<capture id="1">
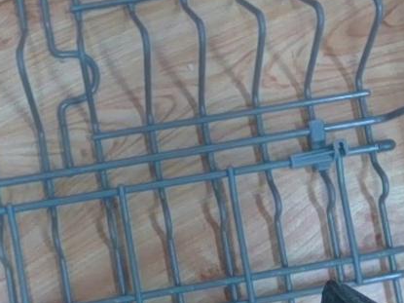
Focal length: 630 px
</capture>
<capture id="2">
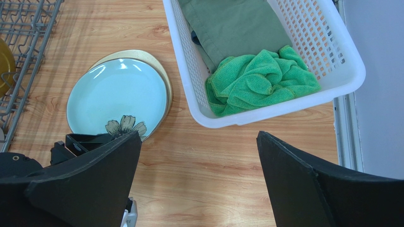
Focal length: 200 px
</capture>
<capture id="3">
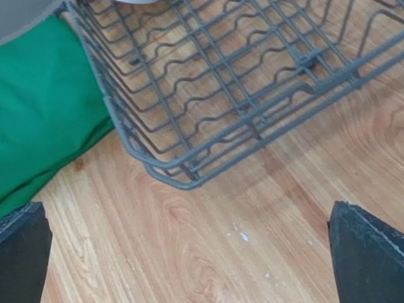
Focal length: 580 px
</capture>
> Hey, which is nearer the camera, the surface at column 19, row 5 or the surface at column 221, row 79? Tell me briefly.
The surface at column 19, row 5 is nearer.
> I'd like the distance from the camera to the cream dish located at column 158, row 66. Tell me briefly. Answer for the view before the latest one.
Around 417 millimeters.
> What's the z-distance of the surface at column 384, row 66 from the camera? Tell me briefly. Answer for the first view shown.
Roughly 366 millimeters.
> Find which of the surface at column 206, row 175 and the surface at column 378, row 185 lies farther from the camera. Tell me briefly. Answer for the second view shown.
Probably the surface at column 206, row 175.
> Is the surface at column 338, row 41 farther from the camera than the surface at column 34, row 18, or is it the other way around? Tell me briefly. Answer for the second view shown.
That's the surface at column 34, row 18.
